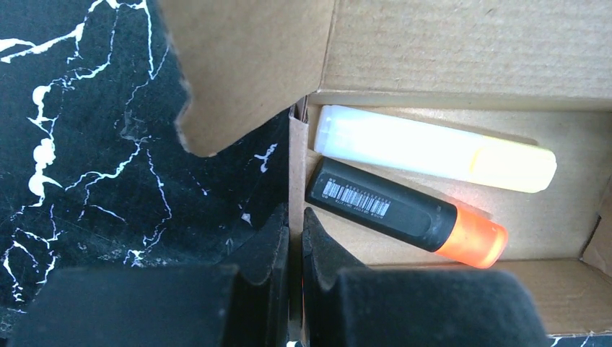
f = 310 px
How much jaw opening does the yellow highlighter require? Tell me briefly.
roughly 0.9 inches
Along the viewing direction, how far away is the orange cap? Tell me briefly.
Roughly 6.3 inches from the viewpoint.
